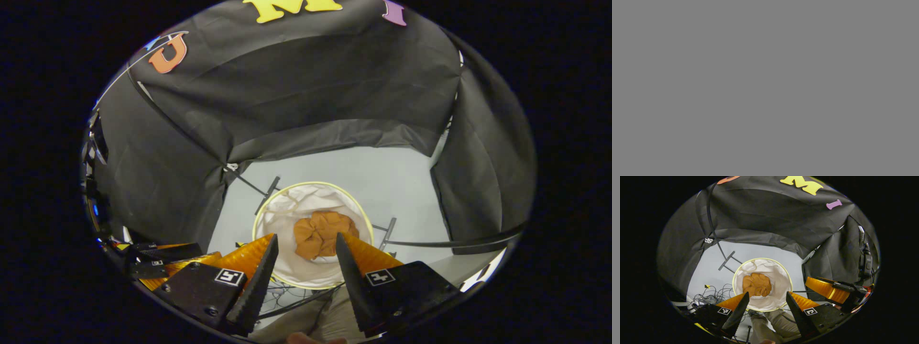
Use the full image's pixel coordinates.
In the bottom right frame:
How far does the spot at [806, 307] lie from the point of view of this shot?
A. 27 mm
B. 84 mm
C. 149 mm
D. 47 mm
B
